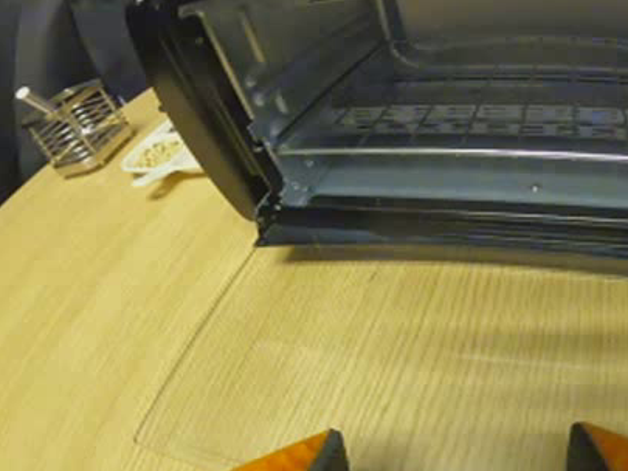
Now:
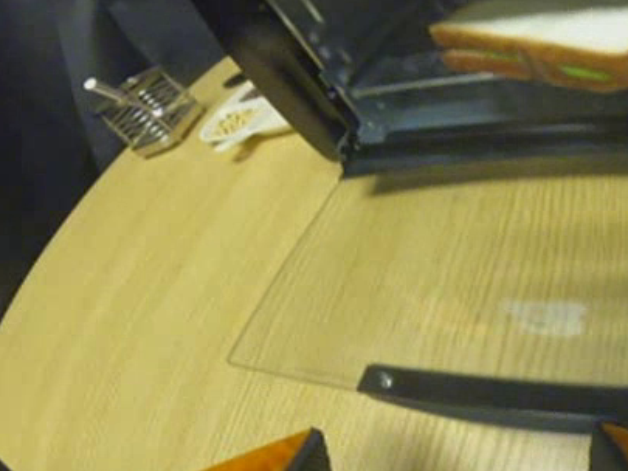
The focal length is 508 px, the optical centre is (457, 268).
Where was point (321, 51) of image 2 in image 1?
[255, 98]
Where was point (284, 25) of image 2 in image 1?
[220, 64]
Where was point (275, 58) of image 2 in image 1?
[203, 98]
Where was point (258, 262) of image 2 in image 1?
[161, 316]
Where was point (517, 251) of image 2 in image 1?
[431, 340]
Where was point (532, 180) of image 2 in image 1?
[455, 263]
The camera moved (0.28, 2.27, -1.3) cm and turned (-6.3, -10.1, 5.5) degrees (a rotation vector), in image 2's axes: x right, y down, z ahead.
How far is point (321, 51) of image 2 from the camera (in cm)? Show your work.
Match in image 1: (255, 98)
Lens distortion: too large to triangulate
Depth by eye ≈ 26.0 cm
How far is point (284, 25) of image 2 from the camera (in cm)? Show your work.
Match in image 1: (220, 64)
Lens distortion: too large to triangulate
Depth by eye ≈ 23.0 cm
